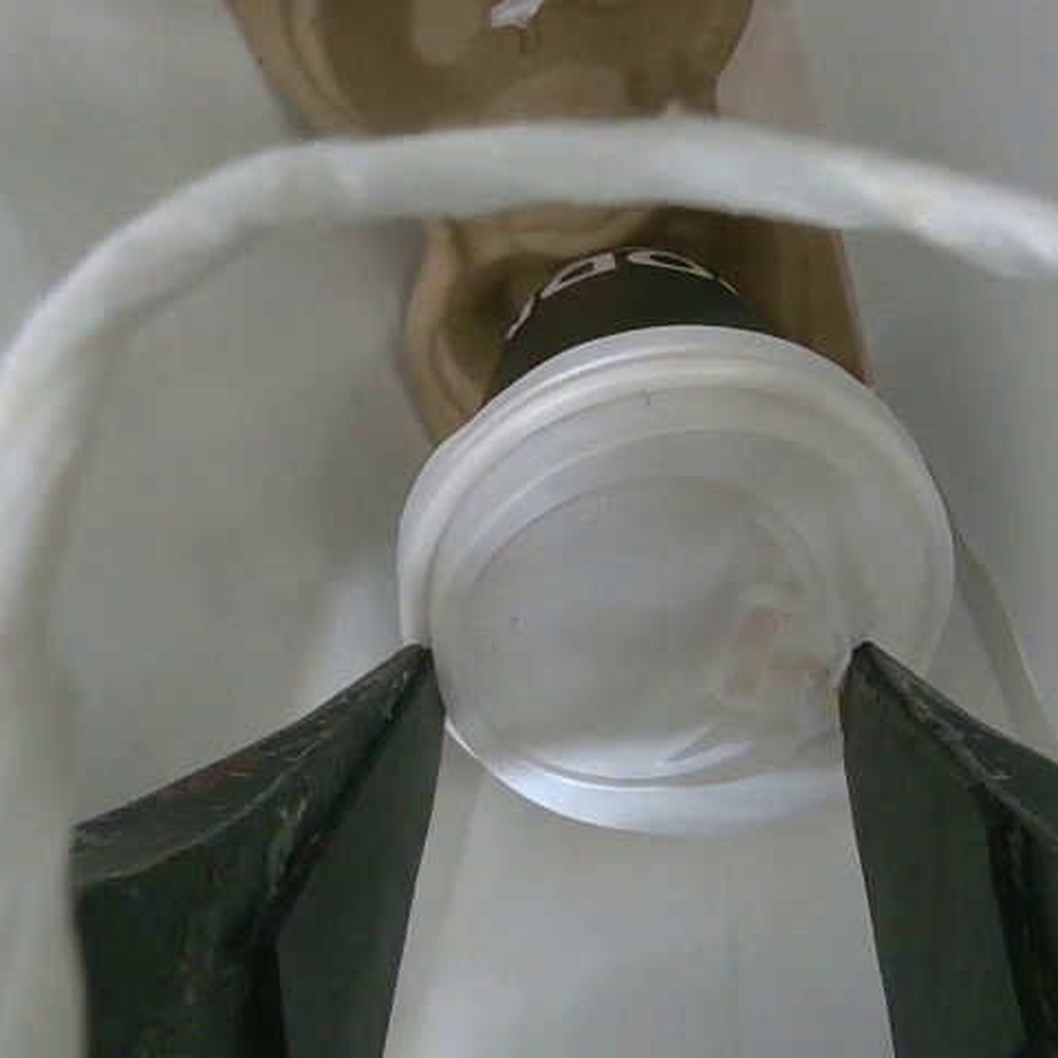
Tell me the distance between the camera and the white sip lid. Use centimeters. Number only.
13.4
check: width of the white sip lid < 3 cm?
No.
